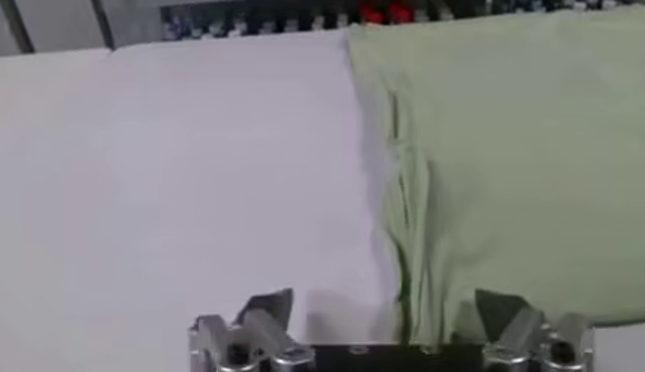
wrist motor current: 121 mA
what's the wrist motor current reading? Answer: the wrist motor current is 121 mA.
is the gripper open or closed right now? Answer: it's open, with its two fingers spread well apart.
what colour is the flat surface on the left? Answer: white, slightly lilac
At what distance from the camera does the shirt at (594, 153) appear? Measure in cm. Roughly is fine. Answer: Around 35 centimetres
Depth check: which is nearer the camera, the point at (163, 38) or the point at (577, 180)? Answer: The point at (577, 180)
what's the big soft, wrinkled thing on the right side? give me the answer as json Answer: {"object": "folded cloth or garment"}
